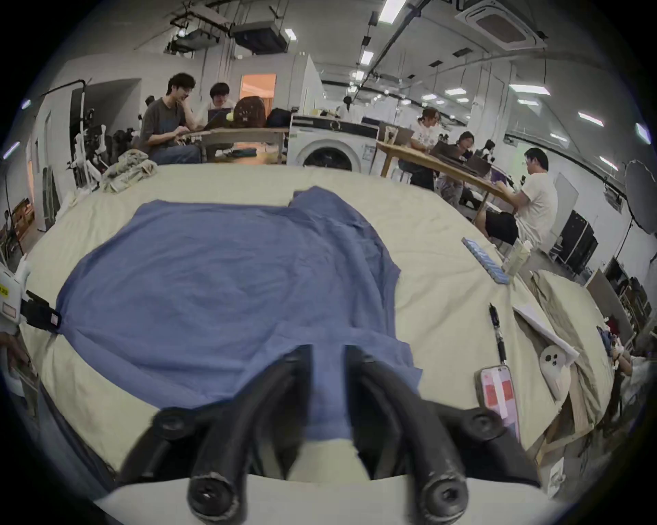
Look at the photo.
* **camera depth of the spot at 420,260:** 388 mm.
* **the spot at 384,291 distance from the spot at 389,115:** 8157 mm.
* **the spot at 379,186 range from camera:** 778 mm.
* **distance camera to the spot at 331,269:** 322 mm.
